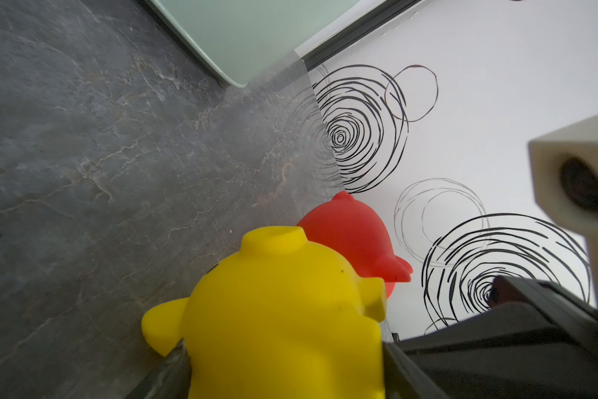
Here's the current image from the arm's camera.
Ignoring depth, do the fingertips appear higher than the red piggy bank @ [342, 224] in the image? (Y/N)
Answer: N.
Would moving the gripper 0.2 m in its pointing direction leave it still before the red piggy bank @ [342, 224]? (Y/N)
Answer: N.
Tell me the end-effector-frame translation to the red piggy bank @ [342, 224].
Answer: In the end effector's own frame, reaching the red piggy bank @ [342, 224] takes a move of 0.058 m right, 0.032 m down and 0.145 m forward.
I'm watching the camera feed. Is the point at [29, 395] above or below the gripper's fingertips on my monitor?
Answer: The point at [29, 395] appears below the gripper's fingertips in the camera image.
